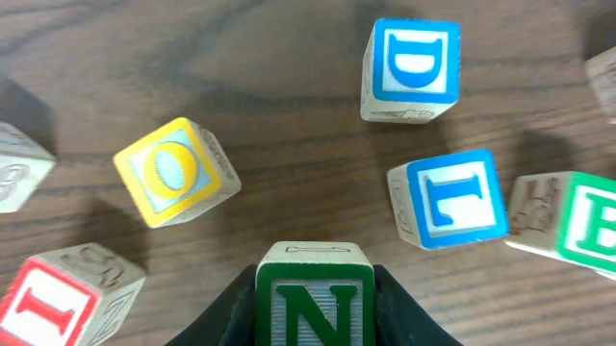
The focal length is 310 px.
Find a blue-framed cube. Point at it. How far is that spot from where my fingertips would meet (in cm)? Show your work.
Where the fingertips would meet: at (307, 283), depth ≈ 9.5 cm
Blue-framed cube: at (446, 192), depth ≈ 10.4 cm
Ahead = object depth - fingertip depth = 10.4 - 9.5 = 0.9 cm
Right of the fingertips ≈ 4.6 cm
Down from the fingertips ≈ -2.7 cm
Distance = sqrt(ahead^2 + right^2 + down^2) = sqrt(0.9^2 + 4.6^2 + (-2.7)^2) = 5.4 cm
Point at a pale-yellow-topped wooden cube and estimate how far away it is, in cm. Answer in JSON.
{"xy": [180, 178], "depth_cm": 10.7}
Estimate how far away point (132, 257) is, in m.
0.135
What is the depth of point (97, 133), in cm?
13.9
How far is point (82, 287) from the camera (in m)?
0.105
